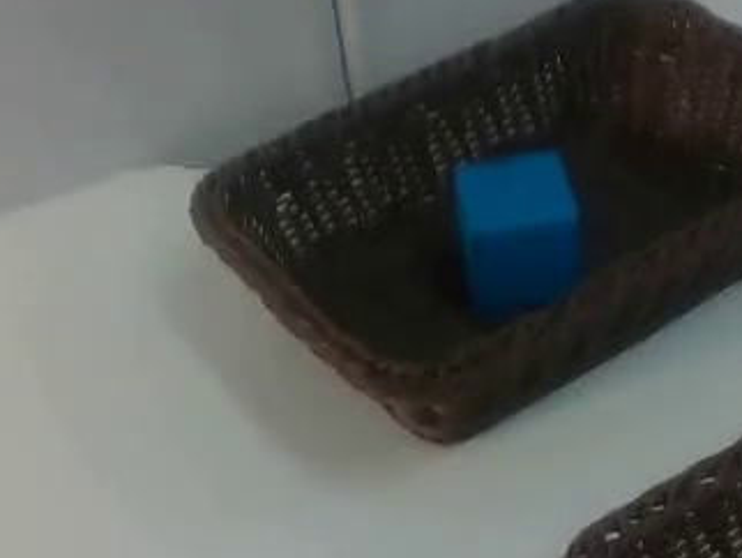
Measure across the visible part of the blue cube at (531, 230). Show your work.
Real size ≈ 5.3 cm
Edge pixels: (462, 241), (578, 224)
Apparent size = sqrt((578 - 462)^2 + (241 - 224)^2) = 117 px
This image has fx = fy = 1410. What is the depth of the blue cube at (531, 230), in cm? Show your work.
Depth = focal length * real size / apparent size = 1410 * 5.3 / 117 = 63.9 cm
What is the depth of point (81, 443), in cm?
64.9
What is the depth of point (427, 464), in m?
0.622
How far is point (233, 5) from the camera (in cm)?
76.9
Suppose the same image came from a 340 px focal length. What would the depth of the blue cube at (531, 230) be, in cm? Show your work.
Depth = focal length * real size / apparent size = 340 * 5.3 / 117 = 15.4 cm
